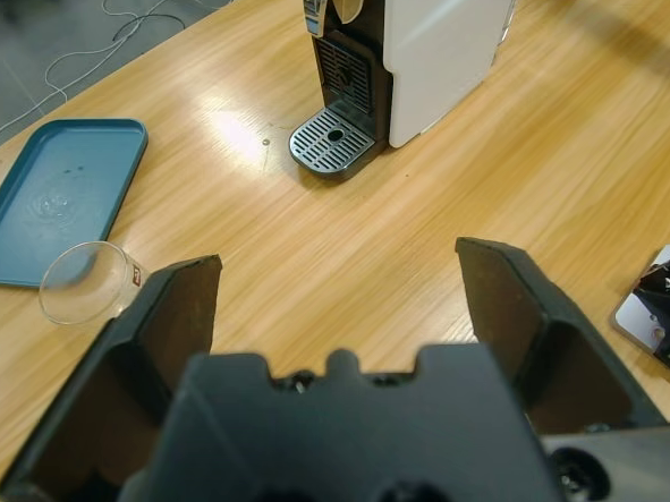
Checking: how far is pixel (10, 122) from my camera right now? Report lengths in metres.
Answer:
Roughly 1.704 m from the viewpoint.
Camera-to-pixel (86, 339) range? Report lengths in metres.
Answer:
About 0.328 m from the camera.
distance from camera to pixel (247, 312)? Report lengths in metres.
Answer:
Looks like 0.330 m.
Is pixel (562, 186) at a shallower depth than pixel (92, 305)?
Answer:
No
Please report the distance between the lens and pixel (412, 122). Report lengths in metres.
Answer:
About 0.391 m from the camera.
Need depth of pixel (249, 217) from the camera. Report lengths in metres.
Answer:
Looks like 0.383 m.
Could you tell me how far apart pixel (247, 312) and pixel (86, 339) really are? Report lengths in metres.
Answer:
approx 0.162 m
